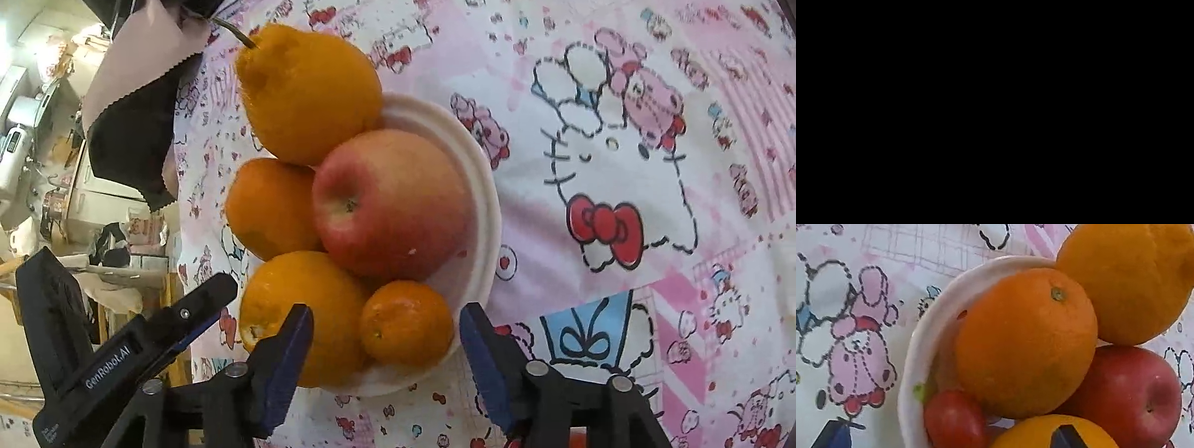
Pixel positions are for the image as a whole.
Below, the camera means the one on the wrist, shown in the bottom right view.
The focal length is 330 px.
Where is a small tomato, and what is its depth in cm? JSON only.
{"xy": [953, 425], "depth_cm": 15.3}
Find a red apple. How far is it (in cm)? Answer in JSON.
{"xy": [1130, 401], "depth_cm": 15.9}
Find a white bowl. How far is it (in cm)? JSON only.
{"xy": [918, 352], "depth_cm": 16.7}
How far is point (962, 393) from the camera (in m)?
0.162
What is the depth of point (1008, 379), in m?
0.144
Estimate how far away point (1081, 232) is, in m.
0.168
